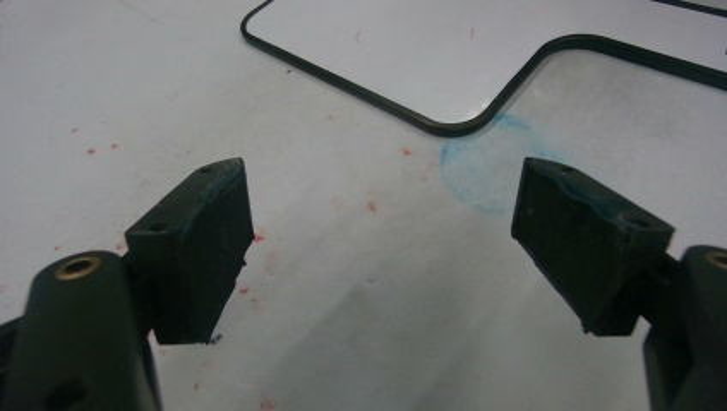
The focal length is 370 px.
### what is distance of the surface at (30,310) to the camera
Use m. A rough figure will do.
Around 0.06 m.

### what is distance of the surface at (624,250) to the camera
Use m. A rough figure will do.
Around 0.07 m.

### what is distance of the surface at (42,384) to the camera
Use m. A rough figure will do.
Around 0.05 m.

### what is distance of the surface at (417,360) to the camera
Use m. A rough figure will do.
Around 0.11 m.

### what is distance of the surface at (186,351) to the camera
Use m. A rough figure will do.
Around 0.13 m.

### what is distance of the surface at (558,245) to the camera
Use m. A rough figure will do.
Around 0.09 m.

